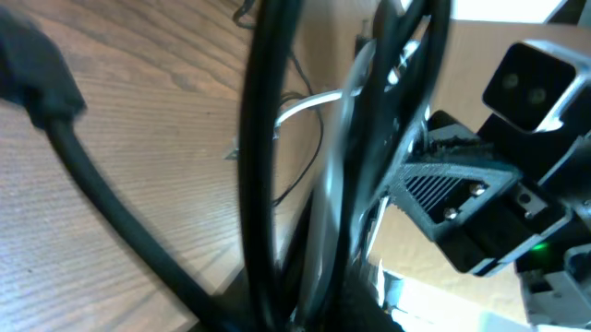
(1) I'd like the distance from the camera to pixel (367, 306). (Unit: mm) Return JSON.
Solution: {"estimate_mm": 63}
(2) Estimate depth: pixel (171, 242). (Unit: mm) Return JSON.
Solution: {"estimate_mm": 285}
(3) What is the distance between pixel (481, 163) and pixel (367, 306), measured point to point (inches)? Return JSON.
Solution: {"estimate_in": 5.3}
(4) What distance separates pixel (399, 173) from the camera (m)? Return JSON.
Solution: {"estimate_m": 0.154}
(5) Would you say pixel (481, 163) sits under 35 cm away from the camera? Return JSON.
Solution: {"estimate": true}
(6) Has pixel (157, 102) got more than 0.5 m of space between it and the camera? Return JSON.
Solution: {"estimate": false}
